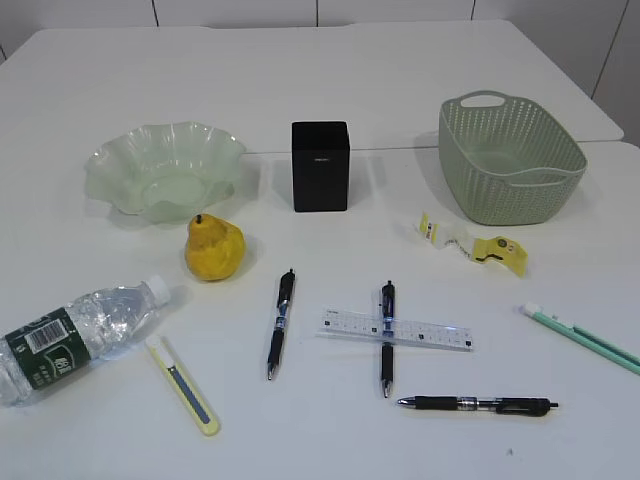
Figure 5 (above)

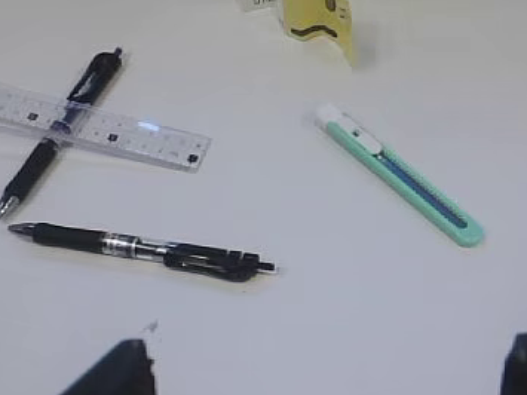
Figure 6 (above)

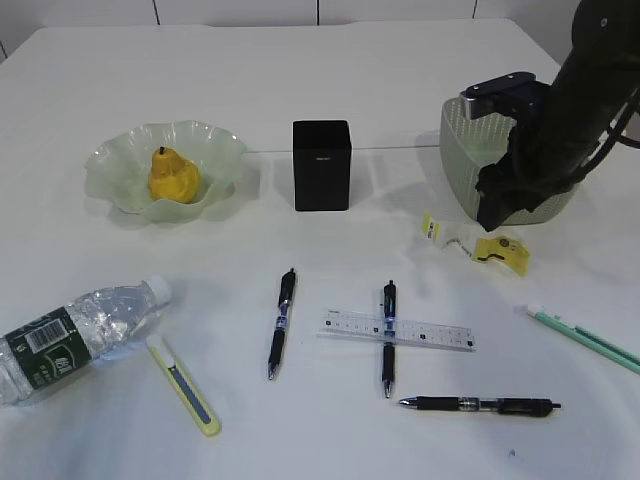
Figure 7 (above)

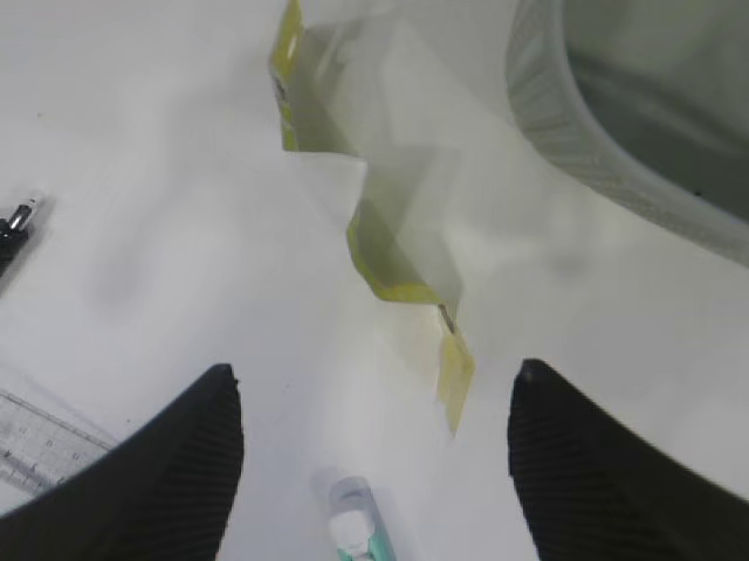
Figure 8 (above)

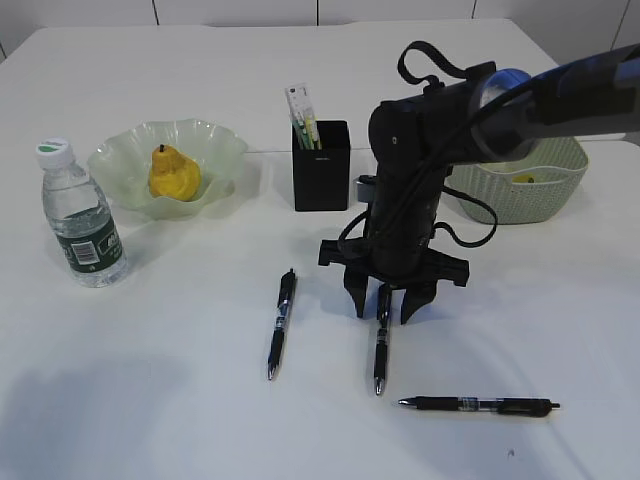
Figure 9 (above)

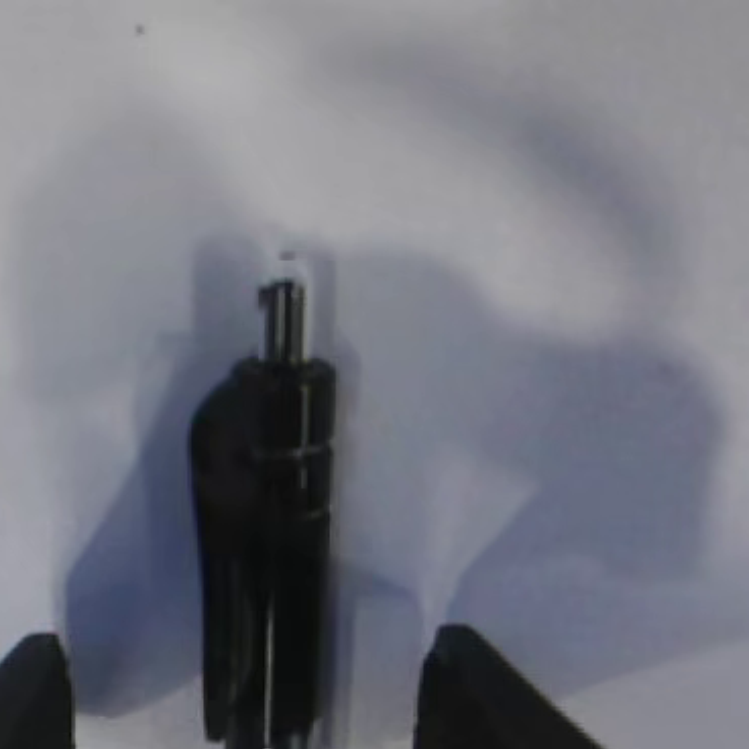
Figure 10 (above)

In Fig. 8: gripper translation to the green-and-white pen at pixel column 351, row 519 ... 0.01 m to the left / 0.09 m down / 0.05 m forward
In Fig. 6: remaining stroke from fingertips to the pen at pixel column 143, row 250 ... 0.25 m
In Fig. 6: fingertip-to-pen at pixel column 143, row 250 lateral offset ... 0.09 m to the left
